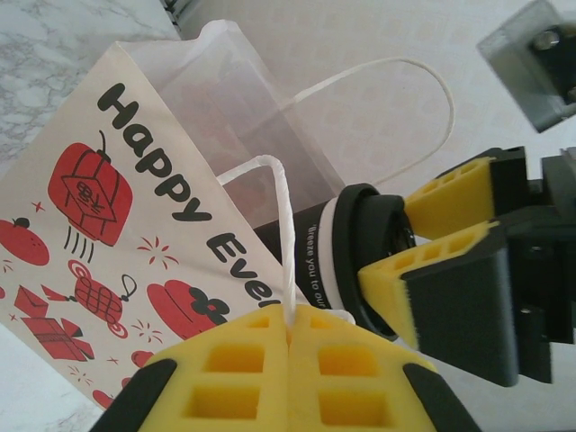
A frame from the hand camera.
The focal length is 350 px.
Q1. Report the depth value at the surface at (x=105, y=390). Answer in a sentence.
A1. Relative to the camera, the surface at (x=105, y=390) sits at a depth of 0.290 m.

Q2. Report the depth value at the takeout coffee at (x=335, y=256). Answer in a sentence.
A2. Relative to the camera, the takeout coffee at (x=335, y=256) sits at a depth of 0.171 m.

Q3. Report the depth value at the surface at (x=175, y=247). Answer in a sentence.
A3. Relative to the camera, the surface at (x=175, y=247) sits at a depth of 0.173 m.

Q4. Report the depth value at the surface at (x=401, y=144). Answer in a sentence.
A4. Relative to the camera, the surface at (x=401, y=144) sits at a depth of 0.573 m.

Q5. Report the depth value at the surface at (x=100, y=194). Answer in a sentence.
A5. Relative to the camera, the surface at (x=100, y=194) sits at a depth of 0.171 m.

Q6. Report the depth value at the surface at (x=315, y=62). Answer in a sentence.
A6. Relative to the camera, the surface at (x=315, y=62) sits at a depth of 0.601 m.

